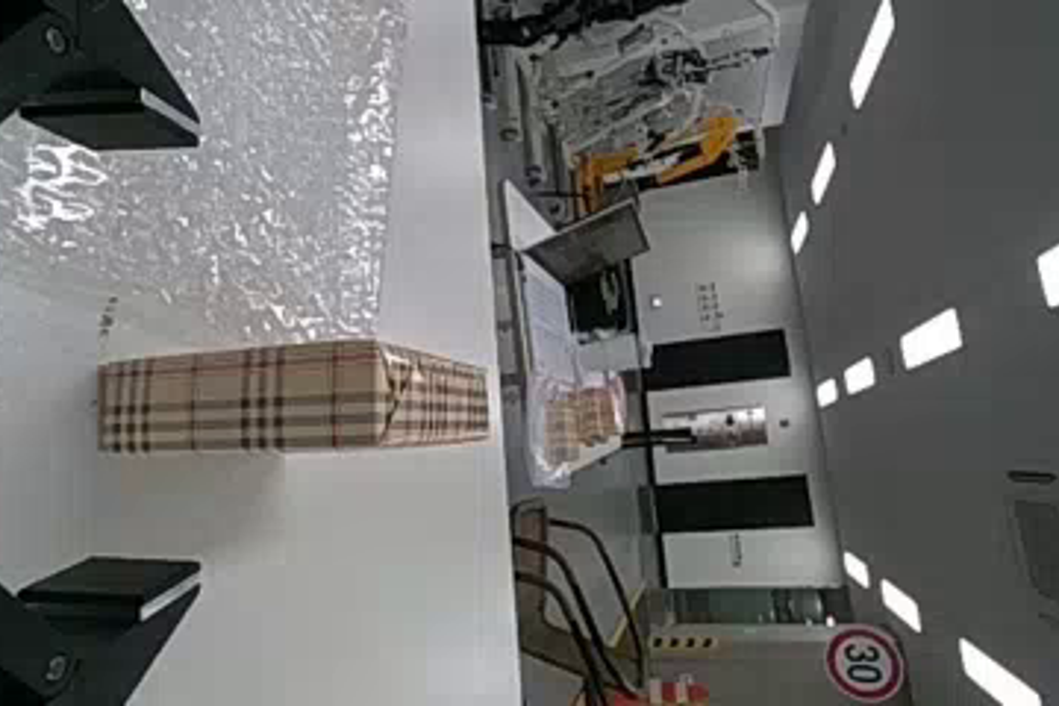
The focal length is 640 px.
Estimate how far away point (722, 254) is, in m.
6.367
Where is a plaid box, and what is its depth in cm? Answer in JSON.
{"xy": [257, 398], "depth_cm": 19.3}
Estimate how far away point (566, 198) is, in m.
5.009
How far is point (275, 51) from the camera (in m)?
0.329
